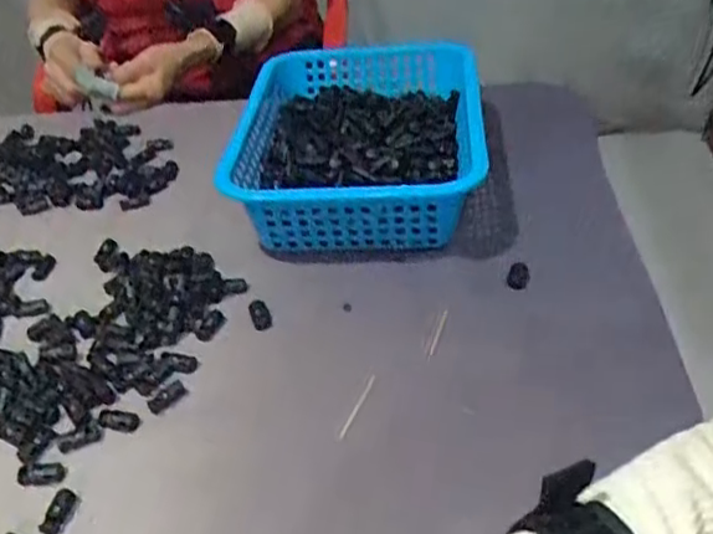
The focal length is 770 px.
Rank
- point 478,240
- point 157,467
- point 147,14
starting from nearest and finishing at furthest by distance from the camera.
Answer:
point 157,467 < point 478,240 < point 147,14

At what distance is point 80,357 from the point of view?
57.4 cm

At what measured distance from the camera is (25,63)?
1.225 m

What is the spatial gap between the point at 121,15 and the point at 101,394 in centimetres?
74.0

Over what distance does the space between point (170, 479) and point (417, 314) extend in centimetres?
22.9

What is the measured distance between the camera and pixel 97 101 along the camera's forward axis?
3.030 feet

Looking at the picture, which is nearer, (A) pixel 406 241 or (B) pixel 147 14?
(A) pixel 406 241

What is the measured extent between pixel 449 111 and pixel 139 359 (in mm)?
356

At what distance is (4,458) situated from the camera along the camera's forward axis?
512 millimetres

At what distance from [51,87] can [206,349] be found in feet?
1.748

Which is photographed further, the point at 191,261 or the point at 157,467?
the point at 191,261

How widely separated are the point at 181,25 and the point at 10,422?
2.227 ft

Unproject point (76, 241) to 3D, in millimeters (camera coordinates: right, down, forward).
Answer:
(-258, -23, 704)

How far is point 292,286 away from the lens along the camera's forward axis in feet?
2.034

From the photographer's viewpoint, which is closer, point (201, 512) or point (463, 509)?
point (201, 512)

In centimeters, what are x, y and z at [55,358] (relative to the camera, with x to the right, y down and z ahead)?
(-22.6, 6.9, 57.5)

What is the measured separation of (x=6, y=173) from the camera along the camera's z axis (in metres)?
0.824

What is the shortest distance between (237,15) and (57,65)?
0.755 ft

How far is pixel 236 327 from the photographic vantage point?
1.942 ft

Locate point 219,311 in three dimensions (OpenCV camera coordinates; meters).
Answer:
(-0.108, 0.035, 0.602)

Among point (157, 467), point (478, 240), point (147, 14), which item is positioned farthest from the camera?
point (147, 14)

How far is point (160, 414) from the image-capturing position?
53.0 cm

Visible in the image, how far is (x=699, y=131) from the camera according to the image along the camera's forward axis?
1865 millimetres
